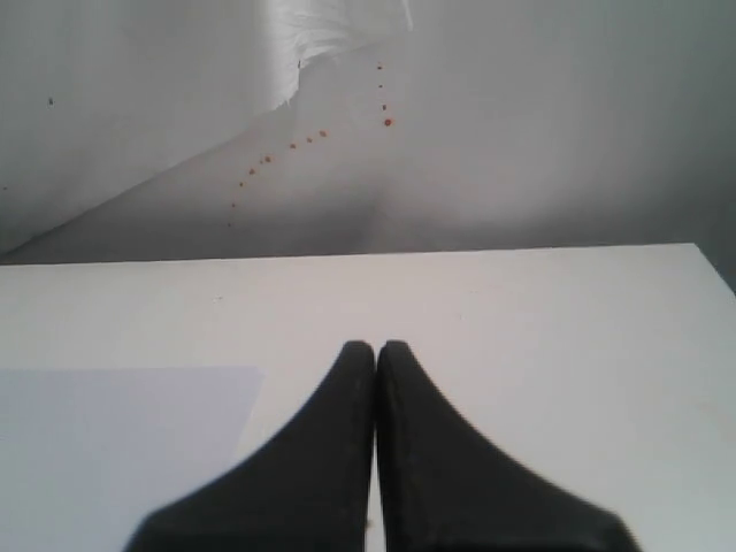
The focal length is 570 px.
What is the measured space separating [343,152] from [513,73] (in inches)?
8.31

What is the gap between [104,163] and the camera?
72.3 centimetres

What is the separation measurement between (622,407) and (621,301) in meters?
0.14

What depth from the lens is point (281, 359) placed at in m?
0.53

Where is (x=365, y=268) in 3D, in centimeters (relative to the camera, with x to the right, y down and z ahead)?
(-0.2, 1.8, 65.6)

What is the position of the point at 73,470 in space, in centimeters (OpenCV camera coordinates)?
(-22.8, 16.9, 44.5)

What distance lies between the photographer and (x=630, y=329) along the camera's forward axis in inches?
20.60

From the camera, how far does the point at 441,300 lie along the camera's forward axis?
1.930 feet

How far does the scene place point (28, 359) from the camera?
57.0 cm

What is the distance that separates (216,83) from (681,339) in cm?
53.5

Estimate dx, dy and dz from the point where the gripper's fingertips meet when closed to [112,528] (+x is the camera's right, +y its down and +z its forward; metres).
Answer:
(-0.179, 0.158, 0.278)

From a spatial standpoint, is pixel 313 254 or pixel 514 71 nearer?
pixel 514 71

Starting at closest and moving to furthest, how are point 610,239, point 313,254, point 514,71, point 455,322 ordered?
1. point 455,322
2. point 514,71
3. point 610,239
4. point 313,254

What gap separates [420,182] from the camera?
692 mm

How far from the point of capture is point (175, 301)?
2.076 ft

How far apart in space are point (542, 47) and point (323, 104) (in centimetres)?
24.1

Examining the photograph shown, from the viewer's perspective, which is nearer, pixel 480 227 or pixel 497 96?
pixel 497 96

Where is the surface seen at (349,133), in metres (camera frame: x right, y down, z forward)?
(-0.021, -0.140, 0.666)

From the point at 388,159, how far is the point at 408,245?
126mm

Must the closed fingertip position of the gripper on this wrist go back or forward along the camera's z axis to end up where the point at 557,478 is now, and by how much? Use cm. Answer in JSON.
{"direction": "forward", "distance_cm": 28.0}

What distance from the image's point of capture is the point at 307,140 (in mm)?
678

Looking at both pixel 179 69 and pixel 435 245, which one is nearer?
pixel 179 69

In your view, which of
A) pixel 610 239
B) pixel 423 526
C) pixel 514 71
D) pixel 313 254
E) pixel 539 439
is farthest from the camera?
pixel 313 254

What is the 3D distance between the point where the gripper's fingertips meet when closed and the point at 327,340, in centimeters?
43.5

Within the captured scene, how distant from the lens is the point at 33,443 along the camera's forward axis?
473 millimetres

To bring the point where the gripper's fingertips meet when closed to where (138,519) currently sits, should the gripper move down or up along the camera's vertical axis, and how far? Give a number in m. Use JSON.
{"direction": "down", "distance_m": 0.154}

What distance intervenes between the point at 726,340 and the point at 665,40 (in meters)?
0.30
